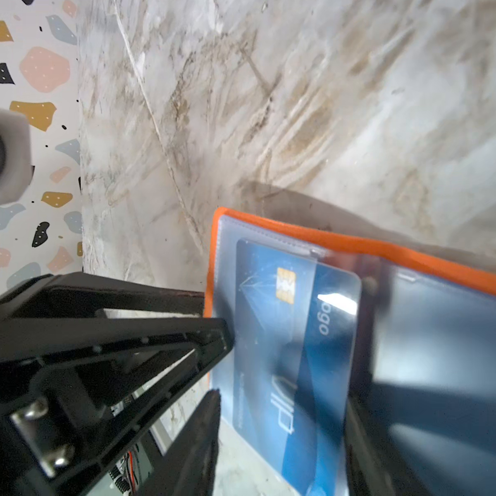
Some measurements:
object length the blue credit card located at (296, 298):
8 centimetres.
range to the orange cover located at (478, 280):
7 centimetres.
